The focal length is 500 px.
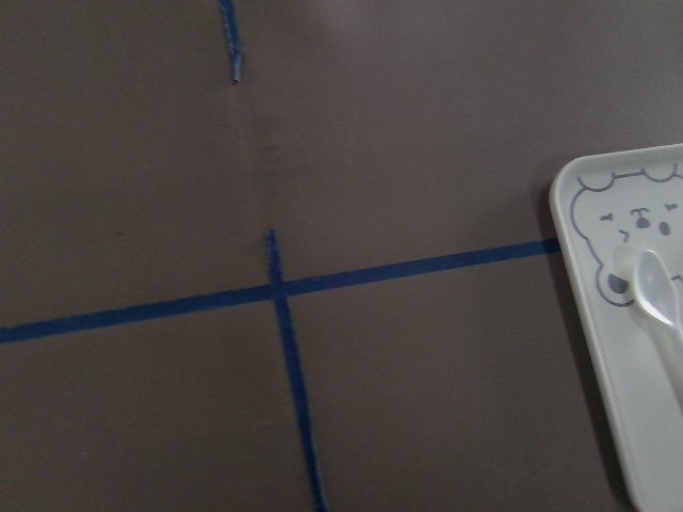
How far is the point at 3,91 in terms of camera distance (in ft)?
1.061

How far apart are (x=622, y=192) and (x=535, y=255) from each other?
3.50 inches

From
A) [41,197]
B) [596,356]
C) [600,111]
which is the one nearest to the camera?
[41,197]

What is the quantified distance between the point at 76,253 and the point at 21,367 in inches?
2.97

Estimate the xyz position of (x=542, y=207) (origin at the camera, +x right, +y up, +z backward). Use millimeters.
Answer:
(147, 38, -364)

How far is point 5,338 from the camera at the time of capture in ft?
0.989

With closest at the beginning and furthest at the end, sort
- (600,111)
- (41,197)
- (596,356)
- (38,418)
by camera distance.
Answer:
(38,418), (41,197), (596,356), (600,111)

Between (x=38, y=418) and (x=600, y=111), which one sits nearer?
(x=38, y=418)

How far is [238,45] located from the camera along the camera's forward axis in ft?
1.151

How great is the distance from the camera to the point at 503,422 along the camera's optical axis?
1.099ft

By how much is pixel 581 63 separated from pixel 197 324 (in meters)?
0.348

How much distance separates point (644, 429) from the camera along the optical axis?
34.6 cm

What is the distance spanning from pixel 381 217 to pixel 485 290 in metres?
0.089

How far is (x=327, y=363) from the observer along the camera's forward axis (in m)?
0.325

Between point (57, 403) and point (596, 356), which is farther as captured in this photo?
point (596, 356)

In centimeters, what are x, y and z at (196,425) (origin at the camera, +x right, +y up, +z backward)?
(-8.9, -10.2, -30.5)

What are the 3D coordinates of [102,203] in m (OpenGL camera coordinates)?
(-0.155, 0.036, -0.321)

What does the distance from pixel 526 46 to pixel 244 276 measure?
27.7 centimetres

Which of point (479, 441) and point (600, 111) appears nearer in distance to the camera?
point (479, 441)

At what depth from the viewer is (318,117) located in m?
0.351

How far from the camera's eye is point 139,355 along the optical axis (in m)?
0.308

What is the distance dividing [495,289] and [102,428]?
0.884 feet

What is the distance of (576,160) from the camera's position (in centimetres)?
36.7
